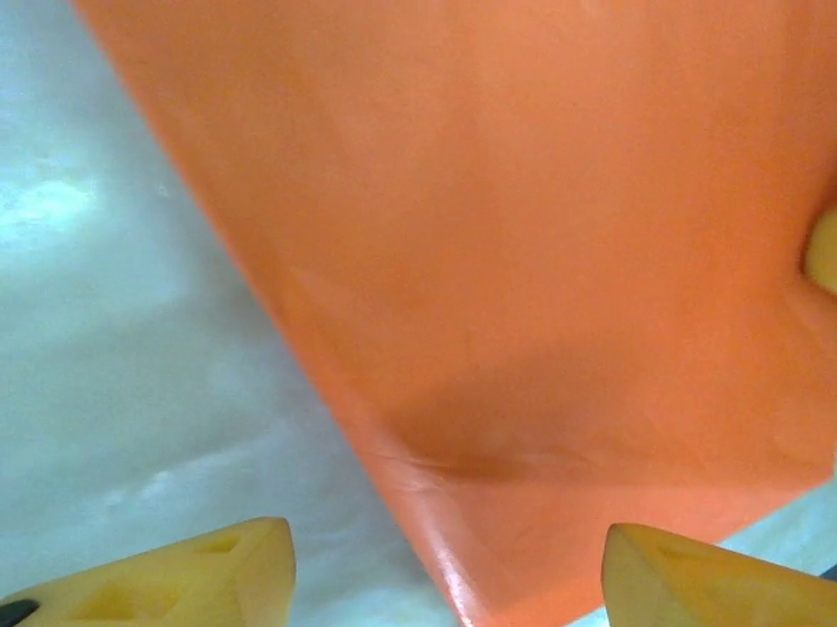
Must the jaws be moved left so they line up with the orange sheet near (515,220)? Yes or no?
no
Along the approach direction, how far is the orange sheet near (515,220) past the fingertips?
around 47 millimetres
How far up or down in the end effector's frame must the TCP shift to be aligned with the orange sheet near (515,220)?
up: 44 millimetres
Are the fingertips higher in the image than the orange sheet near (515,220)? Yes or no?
no
